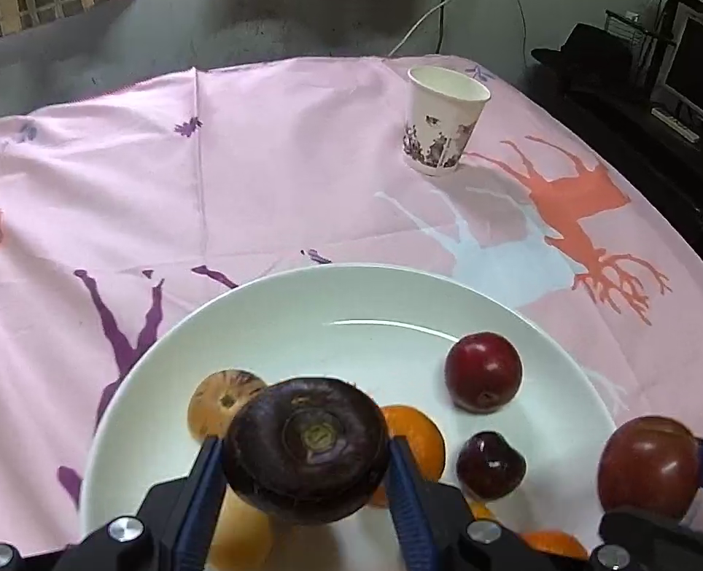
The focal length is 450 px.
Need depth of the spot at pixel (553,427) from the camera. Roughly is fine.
I'd estimate 22 cm.
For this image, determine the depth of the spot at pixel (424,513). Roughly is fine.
About 8 cm from the camera.
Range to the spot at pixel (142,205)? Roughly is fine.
Roughly 33 cm from the viewpoint.
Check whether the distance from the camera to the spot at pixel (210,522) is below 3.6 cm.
no
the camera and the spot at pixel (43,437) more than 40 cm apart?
no
